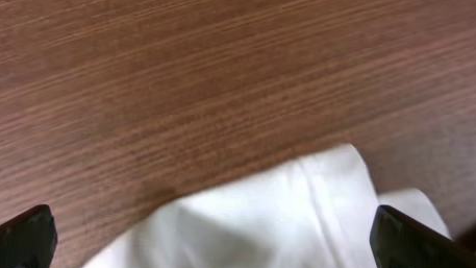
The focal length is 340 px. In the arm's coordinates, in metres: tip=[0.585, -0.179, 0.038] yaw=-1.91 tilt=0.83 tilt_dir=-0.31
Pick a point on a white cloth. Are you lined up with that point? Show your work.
White cloth: at (270, 232)
Spot straight below the gripper: (216, 227)
Error right in the image ≈ 0.022 m
Error up in the image ≈ -0.002 m
Image right, in the arm's axes = (cos(yaw), sin(yaw)) = (cos(-1.91), sin(-1.91)) = (-0.333, -0.943)
Image up, in the arm's axes = (-sin(yaw), cos(yaw)) = (0.943, -0.333)
Move = error right * image right + error up * image up = 0.022 * (-0.333, -0.943) + (-0.002) * (0.943, -0.333) = (-0.009, -0.020) m
New position = tip + move = (0.585, -0.179) + (-0.009, -0.020) = (0.576, -0.199) m
Distance to move = sqrt((-0.009)^2 + (-0.020)^2) = 0.022 m
Lined up (within 0.02 m)? 0.022 >= 0.02, so no
